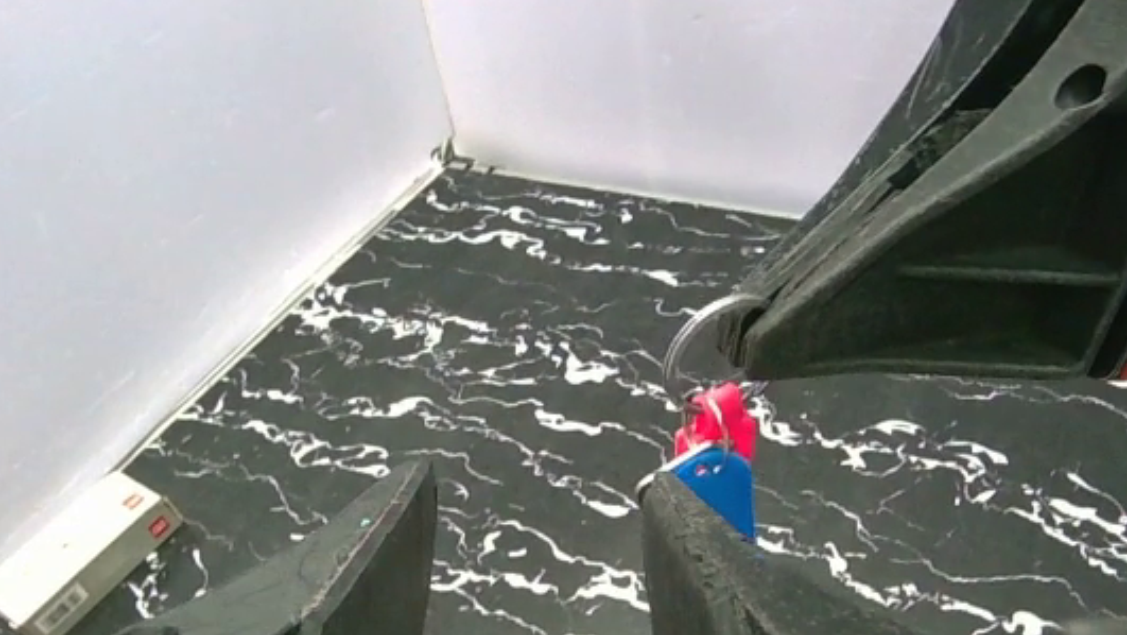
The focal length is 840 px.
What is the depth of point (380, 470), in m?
0.585
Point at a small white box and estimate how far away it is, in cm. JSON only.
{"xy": [119, 519], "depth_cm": 54.6}
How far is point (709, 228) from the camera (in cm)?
73.4
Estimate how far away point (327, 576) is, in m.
0.094
